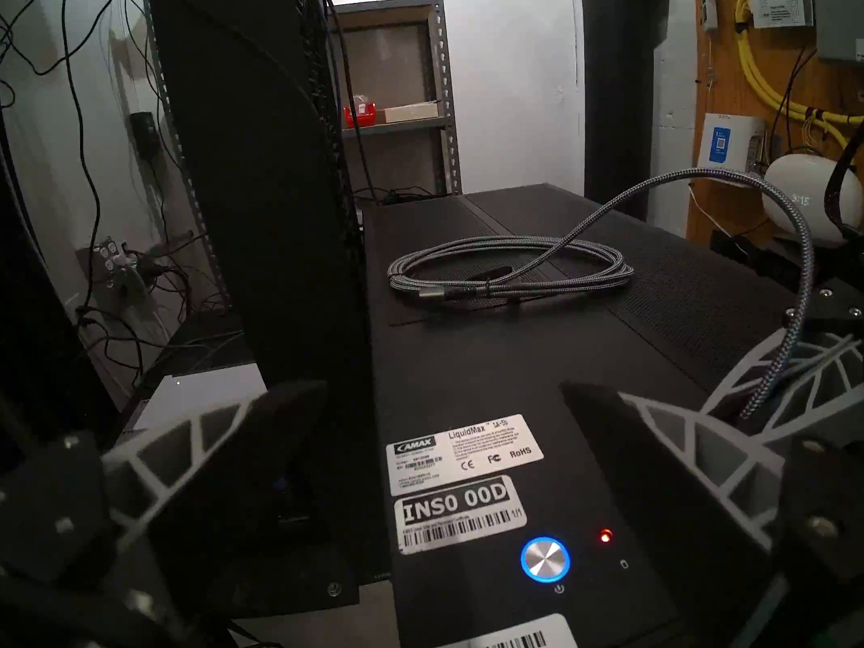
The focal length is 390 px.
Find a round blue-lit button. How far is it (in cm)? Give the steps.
Location: (546, 558)
Endpoints: (545, 536), (545, 582)
Size in pixels = 582 - 536 = 46 px
Physical size ≈ 1.6 cm
Depth = focal length * physical size / size in pixels = 390 * 1.6 / 46 = 13.6 cm
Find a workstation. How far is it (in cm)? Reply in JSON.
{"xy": [524, 351], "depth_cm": 25.0}
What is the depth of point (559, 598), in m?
0.118
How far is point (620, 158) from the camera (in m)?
1.530
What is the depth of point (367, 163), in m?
1.599
